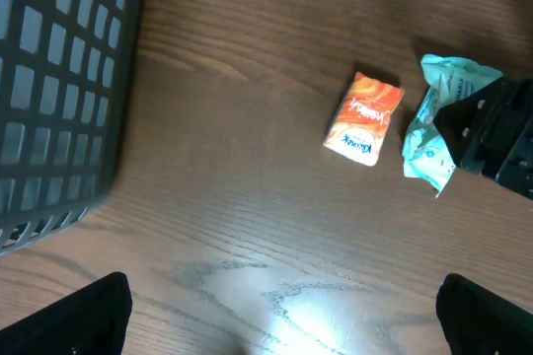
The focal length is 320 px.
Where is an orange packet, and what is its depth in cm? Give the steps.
Position in the image: (357, 129)
Endpoints: (348, 157), (378, 81)
Apparent span = √((378 − 348)² + (157 − 81)²) = 82 px
True span ≈ 7.3 cm
Distance from the camera = focal length × true span ÷ apparent span = 320 × 7.3 ÷ 82 = 28.5 cm
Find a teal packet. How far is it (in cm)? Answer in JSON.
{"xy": [456, 77], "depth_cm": 27.0}
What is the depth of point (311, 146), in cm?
32.4
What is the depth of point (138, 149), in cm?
34.2
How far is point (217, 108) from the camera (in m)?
0.333
